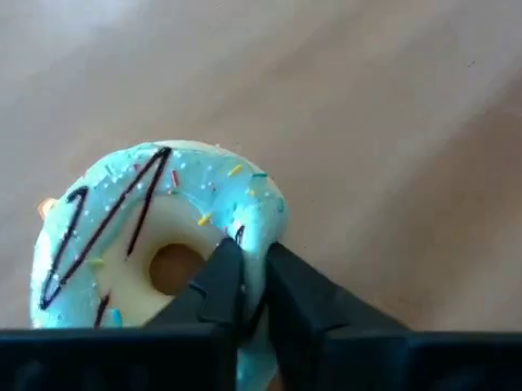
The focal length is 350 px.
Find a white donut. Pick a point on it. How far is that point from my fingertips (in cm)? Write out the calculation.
Where the fingertips would meet: pixel (259, 260), depth ≈ 11.0 cm
White donut: pixel (170, 191), depth ≈ 10.6 cm
Forward = object depth - fingertip depth = 10.6 - 11.0 = -0.4 cm
Right of the fingertips ≈ -2.7 cm
Down from the fingertips ≈ -2.1 cm
Total distance = √(forward² + right² + down²) = √((-0.4)² + (-2.7)² + (-2.1)²) = 3.4 cm
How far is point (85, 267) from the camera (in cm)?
10.1
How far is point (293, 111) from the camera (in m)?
0.150
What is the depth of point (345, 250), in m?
0.132
